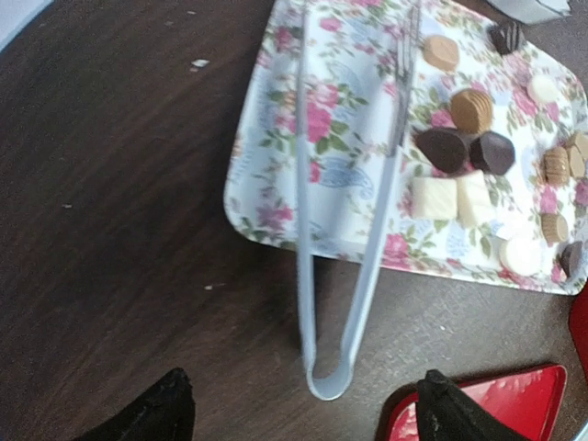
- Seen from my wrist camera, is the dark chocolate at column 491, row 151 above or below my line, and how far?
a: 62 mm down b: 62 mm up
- b
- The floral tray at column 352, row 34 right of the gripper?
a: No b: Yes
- b
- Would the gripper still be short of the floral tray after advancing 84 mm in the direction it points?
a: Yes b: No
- a
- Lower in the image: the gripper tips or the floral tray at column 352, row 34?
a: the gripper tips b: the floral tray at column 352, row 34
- a
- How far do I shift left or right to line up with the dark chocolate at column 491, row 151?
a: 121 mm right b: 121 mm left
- a
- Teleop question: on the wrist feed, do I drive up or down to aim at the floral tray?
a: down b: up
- b
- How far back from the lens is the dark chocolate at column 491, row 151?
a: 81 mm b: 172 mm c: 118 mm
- b
